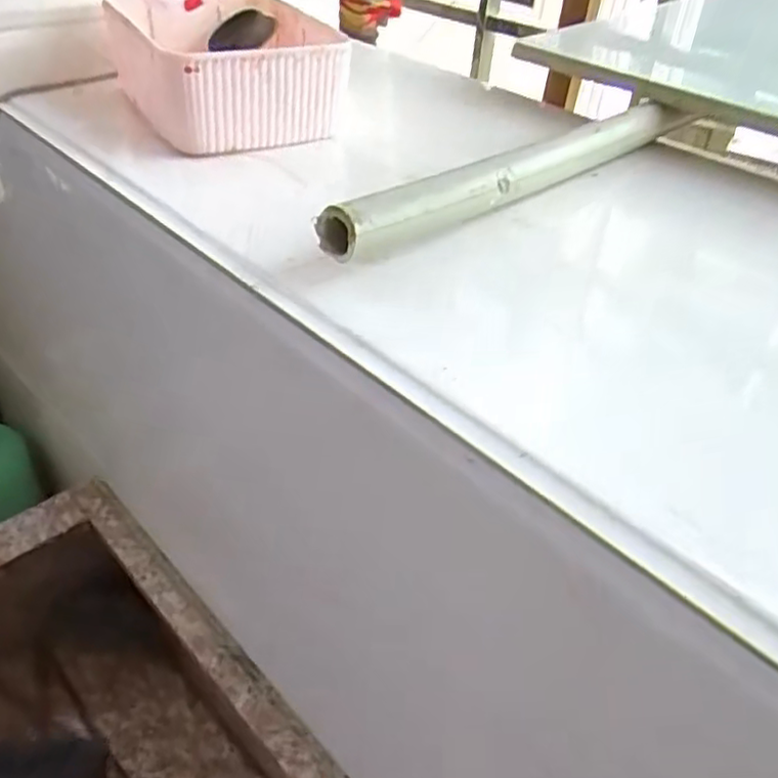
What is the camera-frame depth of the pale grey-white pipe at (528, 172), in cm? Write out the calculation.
Edge pixels: (318, 241), (695, 119)
Actual span across the line of sight: about 17.1 cm
Span in the image = sqrt((695 - 318)^2 + (241 - 119)^2) = 396 px
Focal length: about 690 px
Depth = focal length * actual span / span in the image = 690 * 17.1 / 396 = 29.8 cm
